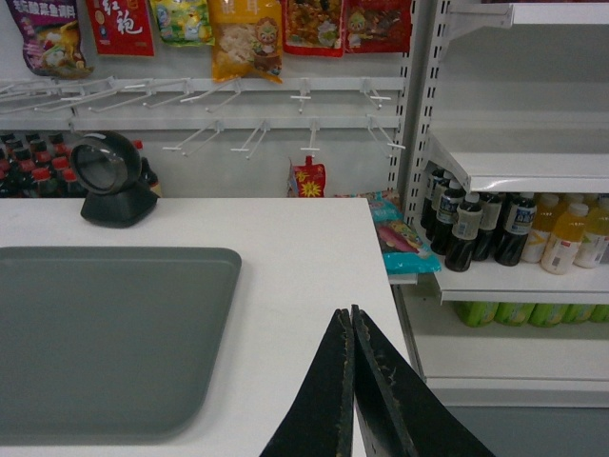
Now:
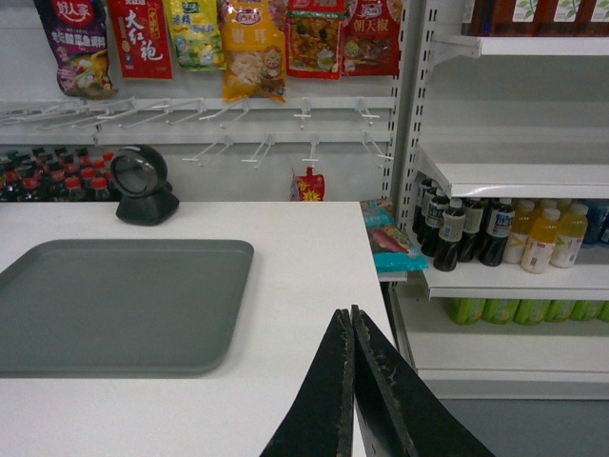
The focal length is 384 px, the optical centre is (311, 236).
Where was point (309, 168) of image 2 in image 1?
[309, 158]
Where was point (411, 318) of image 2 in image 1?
[418, 319]
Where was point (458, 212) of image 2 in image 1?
[474, 208]
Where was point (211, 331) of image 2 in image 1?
[184, 373]
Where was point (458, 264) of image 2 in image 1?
[471, 263]
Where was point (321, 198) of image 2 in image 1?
[321, 190]
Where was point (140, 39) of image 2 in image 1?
[115, 9]
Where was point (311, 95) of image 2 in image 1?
[311, 75]
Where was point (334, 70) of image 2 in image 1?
[337, 47]
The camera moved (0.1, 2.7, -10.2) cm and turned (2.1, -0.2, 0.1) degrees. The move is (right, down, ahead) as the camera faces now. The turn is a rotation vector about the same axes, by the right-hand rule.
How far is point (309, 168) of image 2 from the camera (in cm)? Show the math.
In image 1: (309, 158)
Lens distortion: small
Without the rotation = (309, 158) rotated by (-2.1, 0.2, -0.1) degrees = (310, 173)
Parallax in y = 173 − 168 = 5 px, too small to triangulate
Depth by eye ≈ 115.9 cm
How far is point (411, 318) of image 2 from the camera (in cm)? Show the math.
In image 1: (418, 319)
Lens distortion: small
Without the rotation = (418, 319) rotated by (-2.1, 0.2, -0.1) degrees = (421, 334)
Parallax in y = 334 − 318 = 16 px
Pixels from centre = 334 − 236 = 98 px
Depth = (focal length × move down − pixels from centre × move ahead) ÷ parallax = (384 × 2.7 − 98 × (-10.2)) ÷ 16 = (1036.8 − (-999.6)) ÷ 16 = 2036.4 ÷ 16 = 127.3 cm
